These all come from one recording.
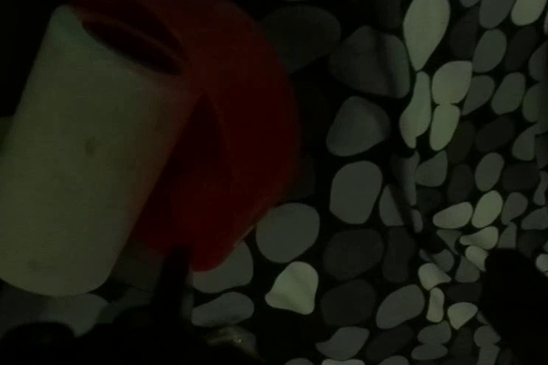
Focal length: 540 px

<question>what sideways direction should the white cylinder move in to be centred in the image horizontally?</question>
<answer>right</answer>
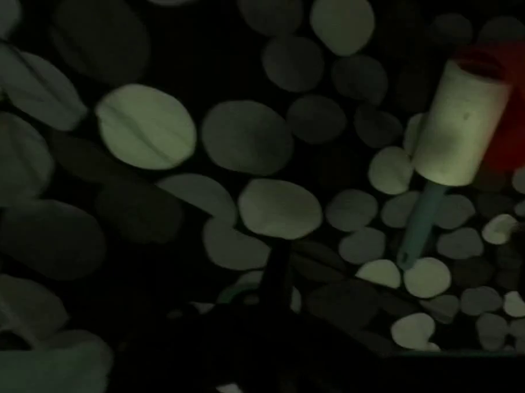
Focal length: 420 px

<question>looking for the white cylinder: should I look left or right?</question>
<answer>right</answer>
